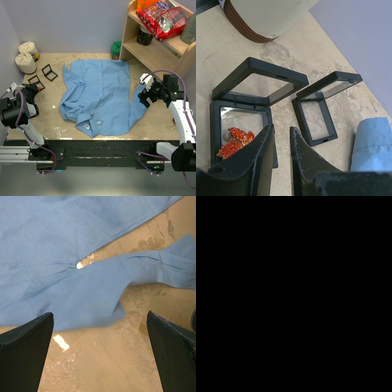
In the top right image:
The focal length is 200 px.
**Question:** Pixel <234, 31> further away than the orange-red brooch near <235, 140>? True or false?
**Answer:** true

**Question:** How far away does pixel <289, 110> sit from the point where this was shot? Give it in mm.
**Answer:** 272 mm

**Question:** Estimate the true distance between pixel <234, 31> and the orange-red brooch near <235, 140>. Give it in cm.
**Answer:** 14.3 cm

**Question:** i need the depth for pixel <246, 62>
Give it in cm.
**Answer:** 15.5 cm

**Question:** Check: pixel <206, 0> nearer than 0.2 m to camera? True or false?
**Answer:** false

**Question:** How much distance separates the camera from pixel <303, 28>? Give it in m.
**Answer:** 0.387 m

